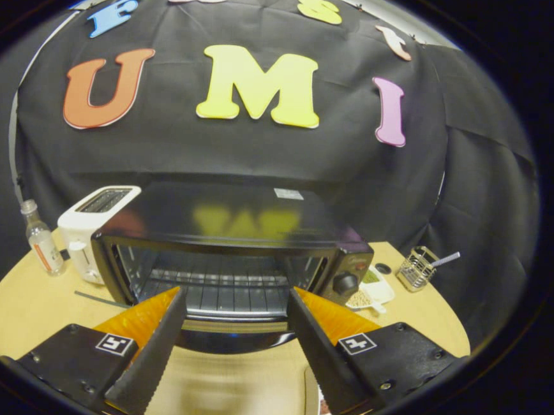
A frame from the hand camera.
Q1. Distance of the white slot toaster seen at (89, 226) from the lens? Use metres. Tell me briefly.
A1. Somewhere near 0.195 metres.

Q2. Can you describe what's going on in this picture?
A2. A two-fingered gripper faces a black toaster oven on a light wooden table, with a white toaster and a bottle to the left, a small wire holder to the right, and colourful letters on a black curtain behind.

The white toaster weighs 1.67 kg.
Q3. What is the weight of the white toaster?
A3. 1.67 kg

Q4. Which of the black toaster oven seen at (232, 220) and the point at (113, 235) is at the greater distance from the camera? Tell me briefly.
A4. The black toaster oven seen at (232, 220), it's more distant.

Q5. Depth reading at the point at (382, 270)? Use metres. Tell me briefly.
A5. That's 0.455 metres.

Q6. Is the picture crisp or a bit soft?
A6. A bit soft

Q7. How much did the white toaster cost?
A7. Can't tell from the photo

